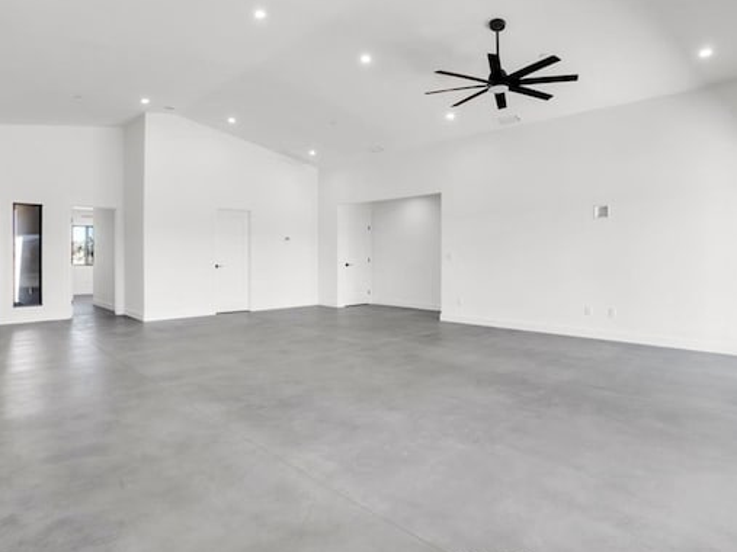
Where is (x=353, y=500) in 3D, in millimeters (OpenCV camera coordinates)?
(-71, 1136, 2435)

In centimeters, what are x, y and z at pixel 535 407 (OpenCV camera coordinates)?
(136, 107, 384)

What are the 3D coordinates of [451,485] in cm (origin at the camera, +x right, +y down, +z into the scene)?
(45, 113, 256)

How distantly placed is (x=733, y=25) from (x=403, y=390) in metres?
4.70

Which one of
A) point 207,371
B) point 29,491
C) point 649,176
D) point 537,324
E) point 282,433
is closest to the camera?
point 29,491

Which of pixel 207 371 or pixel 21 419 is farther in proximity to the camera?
pixel 207 371

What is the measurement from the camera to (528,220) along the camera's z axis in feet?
24.6

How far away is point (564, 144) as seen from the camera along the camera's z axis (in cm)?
703

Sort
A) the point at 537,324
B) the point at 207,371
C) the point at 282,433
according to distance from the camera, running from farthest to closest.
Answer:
the point at 537,324
the point at 207,371
the point at 282,433

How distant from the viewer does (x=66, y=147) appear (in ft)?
29.5

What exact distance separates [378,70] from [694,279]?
4.89m

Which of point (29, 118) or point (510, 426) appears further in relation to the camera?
point (29, 118)

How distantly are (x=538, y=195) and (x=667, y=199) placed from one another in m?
1.83

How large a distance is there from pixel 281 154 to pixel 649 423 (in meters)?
9.12

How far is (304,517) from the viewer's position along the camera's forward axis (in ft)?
7.47

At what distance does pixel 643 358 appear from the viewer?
5.54 meters

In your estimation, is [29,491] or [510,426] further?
[510,426]

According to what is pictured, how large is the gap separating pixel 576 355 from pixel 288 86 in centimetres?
554

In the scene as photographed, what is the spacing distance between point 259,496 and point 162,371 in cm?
309

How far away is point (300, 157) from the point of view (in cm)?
1070

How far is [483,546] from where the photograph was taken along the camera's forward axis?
2038 millimetres

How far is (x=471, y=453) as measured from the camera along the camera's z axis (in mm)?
2968

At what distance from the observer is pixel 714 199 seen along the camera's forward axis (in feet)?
18.6
